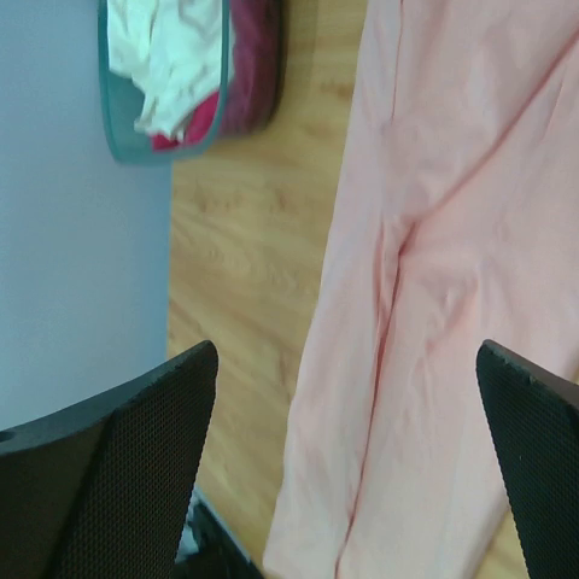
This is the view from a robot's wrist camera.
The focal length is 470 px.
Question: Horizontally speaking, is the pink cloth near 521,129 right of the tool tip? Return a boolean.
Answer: True

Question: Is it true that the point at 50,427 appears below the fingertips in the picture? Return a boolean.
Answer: True

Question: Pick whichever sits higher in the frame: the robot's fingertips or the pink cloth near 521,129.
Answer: The pink cloth near 521,129

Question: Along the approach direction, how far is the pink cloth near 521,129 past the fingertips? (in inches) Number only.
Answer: 6.9

